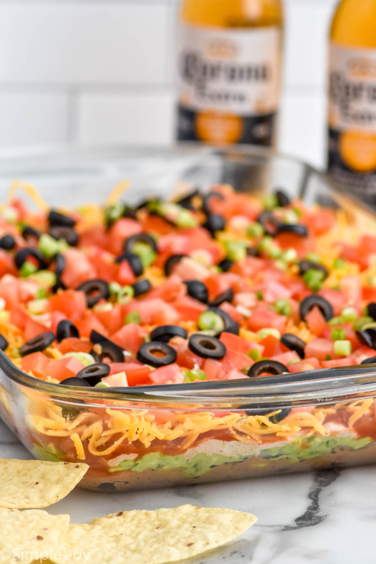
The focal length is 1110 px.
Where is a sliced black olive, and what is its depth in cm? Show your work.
Pixel: (266, 368)
Edges: (248, 370), (286, 366)
Size in the image = √((286 - 248)² + (370 - 366)²) = 38 px
Real size ≈ 1.6 cm
Distance = focal length · real size / size in the image = 1110 · 1.6 / 38 = 46.7 cm
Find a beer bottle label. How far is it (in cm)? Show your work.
Pixel: (228, 84)
Edges: (222, 143), (234, 28)
Size in the image = √((234 - 222)² + (143 - 28)²) = 116 px
Real size ≈ 6.7 cm
Distance = focal length · real size / size in the image = 1110 · 6.7 / 116 = 64.1 cm
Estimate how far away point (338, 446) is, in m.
0.435
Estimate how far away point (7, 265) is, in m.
0.554
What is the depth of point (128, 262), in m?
0.547
